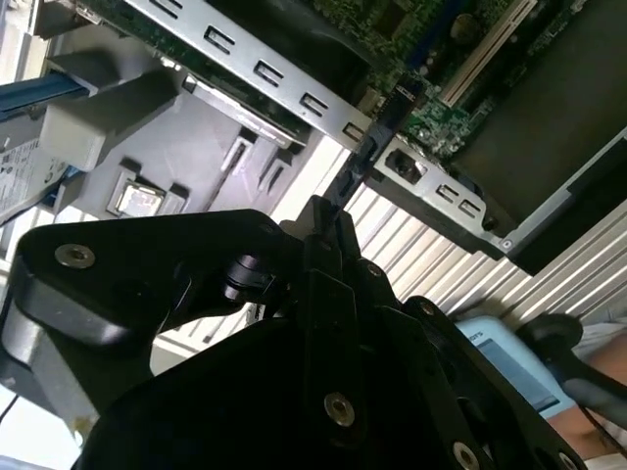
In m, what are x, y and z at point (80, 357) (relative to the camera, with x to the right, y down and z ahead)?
(-0.039, 0.021, 0.065)

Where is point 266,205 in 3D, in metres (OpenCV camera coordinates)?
(-0.044, -0.028, 0.369)

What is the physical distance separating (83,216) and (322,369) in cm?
39.6

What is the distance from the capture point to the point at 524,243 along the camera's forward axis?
0.20m

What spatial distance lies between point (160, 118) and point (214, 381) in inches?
12.16

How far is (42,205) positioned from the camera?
12.90 inches

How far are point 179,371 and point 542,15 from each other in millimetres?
342

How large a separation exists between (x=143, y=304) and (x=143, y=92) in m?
0.26

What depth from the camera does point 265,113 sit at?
10.13 inches

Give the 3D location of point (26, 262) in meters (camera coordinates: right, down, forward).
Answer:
(-0.049, 0.005, 0.066)

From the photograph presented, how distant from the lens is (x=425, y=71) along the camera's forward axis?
29.7 centimetres

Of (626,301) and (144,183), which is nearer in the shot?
(144,183)

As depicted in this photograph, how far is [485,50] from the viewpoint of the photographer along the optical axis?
0.28 metres

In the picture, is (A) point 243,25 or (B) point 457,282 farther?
(B) point 457,282

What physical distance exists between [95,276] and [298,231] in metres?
0.07

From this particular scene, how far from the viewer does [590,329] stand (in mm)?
464

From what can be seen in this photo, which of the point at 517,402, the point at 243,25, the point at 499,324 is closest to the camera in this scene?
the point at 517,402

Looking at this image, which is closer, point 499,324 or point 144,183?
point 144,183

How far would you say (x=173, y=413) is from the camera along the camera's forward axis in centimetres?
5.9

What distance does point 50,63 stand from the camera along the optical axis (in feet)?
0.89

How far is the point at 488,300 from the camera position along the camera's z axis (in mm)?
439

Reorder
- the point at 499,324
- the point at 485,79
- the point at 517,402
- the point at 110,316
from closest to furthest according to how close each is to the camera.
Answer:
the point at 110,316
the point at 517,402
the point at 485,79
the point at 499,324

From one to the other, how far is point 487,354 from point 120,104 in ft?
1.43
